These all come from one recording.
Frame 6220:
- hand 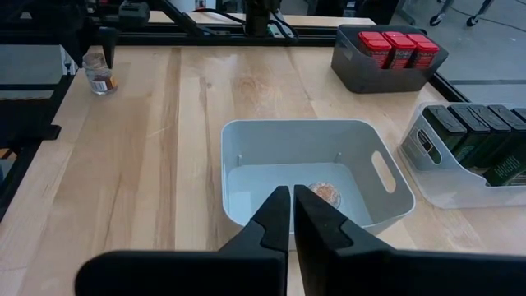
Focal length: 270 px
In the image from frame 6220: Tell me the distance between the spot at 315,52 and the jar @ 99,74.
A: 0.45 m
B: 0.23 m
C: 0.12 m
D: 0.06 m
A
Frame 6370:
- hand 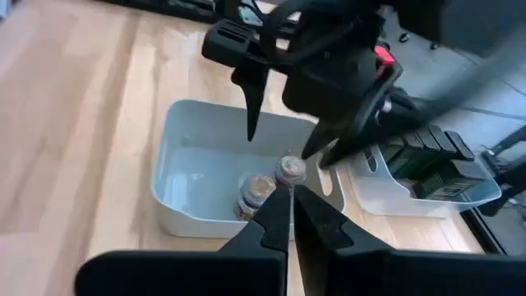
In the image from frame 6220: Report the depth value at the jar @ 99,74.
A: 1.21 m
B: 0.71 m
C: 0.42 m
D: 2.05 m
C
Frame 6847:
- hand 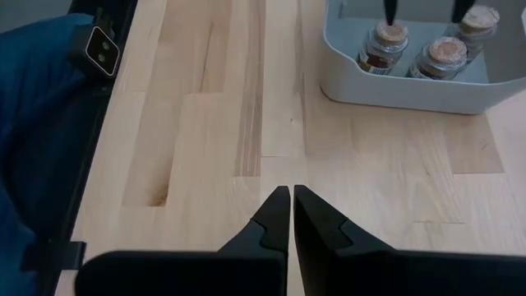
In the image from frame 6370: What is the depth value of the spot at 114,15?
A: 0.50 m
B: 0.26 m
A
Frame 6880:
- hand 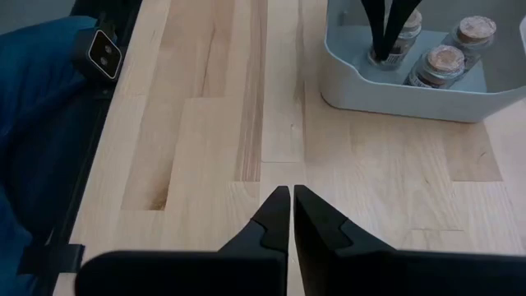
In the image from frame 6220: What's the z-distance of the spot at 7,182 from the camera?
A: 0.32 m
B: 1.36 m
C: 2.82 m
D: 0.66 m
A
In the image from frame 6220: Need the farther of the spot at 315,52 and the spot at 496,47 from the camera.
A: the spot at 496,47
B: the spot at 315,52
A
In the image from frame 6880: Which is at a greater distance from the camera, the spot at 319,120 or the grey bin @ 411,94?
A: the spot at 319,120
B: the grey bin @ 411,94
A
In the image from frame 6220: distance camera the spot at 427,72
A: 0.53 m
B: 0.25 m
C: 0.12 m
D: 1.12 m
A
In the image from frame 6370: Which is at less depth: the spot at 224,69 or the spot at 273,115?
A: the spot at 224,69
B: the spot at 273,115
B
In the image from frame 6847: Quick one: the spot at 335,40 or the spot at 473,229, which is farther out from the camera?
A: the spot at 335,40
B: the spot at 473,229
A
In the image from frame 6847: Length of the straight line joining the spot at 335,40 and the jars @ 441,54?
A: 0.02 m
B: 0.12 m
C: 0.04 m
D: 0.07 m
B
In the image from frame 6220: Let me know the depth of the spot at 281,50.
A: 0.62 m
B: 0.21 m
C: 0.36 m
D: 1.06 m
A
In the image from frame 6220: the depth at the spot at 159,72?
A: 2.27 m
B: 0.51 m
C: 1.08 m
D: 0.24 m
B
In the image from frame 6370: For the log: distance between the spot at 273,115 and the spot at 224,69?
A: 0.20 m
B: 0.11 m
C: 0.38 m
A
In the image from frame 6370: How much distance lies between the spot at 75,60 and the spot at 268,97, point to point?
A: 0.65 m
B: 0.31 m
B
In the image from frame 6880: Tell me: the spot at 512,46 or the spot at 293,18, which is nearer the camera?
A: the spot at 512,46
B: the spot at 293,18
A
